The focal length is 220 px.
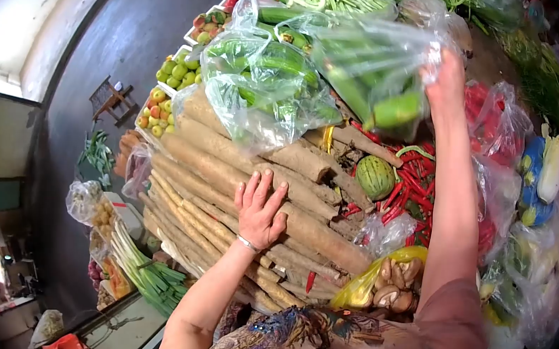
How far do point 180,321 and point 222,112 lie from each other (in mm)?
346

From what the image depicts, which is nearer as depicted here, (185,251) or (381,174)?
(381,174)

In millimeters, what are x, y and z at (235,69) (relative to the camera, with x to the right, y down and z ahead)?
(-89, -210, 396)

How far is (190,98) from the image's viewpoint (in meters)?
0.46

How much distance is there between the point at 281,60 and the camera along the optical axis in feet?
1.32

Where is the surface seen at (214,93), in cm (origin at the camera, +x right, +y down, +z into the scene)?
(-10.9, -13.5, 33.4)

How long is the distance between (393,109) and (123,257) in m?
1.47

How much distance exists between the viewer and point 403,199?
1.413 ft

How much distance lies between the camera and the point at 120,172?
1052mm

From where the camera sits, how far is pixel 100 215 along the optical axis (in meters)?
1.21

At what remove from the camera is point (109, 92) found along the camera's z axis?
115.7 cm

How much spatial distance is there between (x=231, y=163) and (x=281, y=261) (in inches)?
9.36

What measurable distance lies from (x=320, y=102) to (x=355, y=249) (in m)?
0.31

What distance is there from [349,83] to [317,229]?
0.28 m

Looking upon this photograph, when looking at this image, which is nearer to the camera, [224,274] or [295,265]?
[224,274]

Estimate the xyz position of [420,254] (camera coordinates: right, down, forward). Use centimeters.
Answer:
(30.0, 17.3, 37.1)

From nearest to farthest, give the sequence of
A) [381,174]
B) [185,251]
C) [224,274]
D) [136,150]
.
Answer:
[224,274] < [381,174] < [185,251] < [136,150]

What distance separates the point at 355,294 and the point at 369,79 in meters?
0.43

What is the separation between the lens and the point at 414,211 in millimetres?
421

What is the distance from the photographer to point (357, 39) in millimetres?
368

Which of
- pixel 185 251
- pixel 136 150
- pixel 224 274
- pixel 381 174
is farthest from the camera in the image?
pixel 136 150

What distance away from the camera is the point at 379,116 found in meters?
0.34
